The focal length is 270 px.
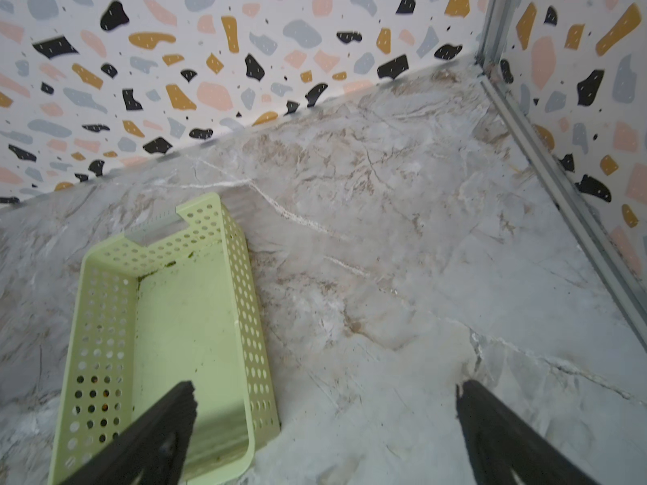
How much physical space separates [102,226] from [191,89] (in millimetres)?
292

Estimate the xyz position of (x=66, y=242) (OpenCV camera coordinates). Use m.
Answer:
(-0.488, 0.000, 0.527)

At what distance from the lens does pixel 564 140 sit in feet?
1.247

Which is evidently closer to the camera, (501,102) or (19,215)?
(501,102)

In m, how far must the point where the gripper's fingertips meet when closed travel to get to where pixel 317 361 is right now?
0.244

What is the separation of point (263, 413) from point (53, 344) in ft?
1.300

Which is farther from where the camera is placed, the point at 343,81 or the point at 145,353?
the point at 343,81

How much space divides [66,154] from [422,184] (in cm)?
69.9

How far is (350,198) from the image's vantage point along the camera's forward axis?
40.7 cm

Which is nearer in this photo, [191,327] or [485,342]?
[485,342]

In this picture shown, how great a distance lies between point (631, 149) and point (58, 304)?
82.9cm

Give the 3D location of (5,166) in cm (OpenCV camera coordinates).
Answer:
(-65.1, -14.7, 56.7)

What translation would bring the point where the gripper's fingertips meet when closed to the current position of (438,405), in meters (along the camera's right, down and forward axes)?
(0.117, 0.107, 0.183)

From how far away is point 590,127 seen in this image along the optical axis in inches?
13.25

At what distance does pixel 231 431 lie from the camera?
12.40 inches

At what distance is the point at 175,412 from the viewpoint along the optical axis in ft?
0.269

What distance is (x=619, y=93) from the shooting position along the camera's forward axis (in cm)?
29.5

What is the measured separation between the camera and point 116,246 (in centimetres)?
38.3

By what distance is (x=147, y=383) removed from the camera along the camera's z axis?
0.363 meters

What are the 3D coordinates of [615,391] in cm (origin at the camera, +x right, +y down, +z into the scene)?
(27.1, 12.9, 24.8)

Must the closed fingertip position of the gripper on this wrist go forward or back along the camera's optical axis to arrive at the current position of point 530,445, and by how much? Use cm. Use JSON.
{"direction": "back", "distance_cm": 3.0}

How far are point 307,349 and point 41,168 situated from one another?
2.246 feet

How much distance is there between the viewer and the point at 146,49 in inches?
17.01

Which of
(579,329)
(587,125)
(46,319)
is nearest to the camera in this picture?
(579,329)

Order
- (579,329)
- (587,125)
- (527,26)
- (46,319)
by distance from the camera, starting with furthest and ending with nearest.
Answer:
(46,319) → (527,26) → (587,125) → (579,329)

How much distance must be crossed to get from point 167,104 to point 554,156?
25.86 inches

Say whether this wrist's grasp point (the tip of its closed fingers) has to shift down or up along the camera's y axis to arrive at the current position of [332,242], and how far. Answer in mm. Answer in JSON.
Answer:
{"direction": "up", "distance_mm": 49}
